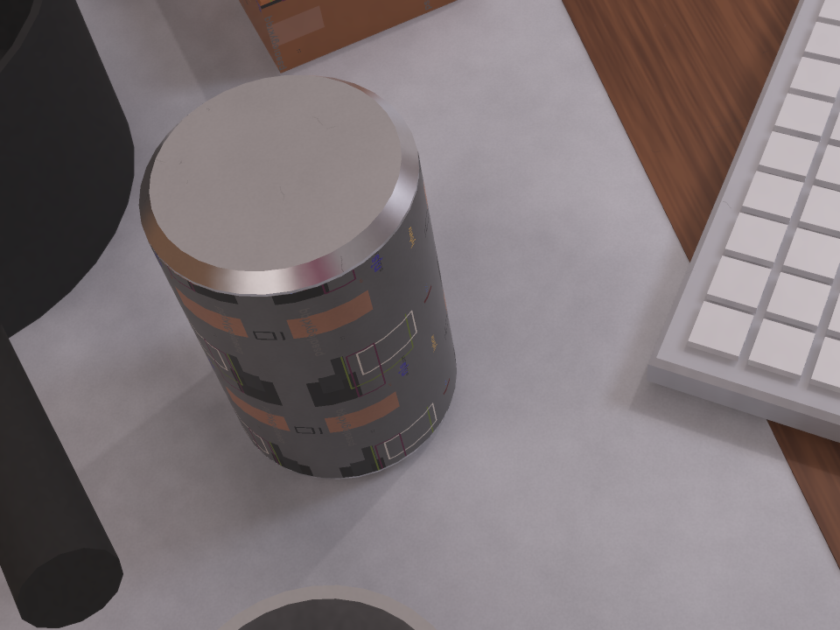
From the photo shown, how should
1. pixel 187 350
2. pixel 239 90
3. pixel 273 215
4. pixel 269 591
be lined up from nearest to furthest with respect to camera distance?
pixel 273 215 < pixel 239 90 < pixel 269 591 < pixel 187 350

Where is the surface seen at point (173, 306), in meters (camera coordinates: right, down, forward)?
(-0.088, -0.003, 0.423)

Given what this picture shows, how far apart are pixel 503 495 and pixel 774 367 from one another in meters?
0.091

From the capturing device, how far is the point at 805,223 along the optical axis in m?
0.389

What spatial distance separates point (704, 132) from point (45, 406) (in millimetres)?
255

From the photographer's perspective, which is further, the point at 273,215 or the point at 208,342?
the point at 208,342

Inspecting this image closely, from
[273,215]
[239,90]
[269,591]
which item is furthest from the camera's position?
[269,591]

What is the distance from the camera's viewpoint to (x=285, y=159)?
30.7cm

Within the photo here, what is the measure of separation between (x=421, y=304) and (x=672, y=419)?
0.099 meters

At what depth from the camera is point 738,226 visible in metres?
0.391

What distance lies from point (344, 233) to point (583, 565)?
130 millimetres

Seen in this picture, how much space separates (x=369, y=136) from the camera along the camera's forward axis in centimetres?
30.8

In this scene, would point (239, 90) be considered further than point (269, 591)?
No

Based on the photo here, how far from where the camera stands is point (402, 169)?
301 mm

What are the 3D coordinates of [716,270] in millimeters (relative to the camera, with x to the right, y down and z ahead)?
(95, -14, 382)

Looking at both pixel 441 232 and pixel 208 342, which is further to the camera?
pixel 441 232

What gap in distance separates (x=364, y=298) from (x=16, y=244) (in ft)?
0.515

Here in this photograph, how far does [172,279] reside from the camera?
0.305 meters

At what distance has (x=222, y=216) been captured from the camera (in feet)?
0.980

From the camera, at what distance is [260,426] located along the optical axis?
14.03 inches

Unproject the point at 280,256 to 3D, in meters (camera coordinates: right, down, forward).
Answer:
(-0.034, -0.014, 0.289)

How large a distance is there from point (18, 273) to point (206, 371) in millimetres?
73

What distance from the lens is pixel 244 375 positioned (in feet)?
1.077
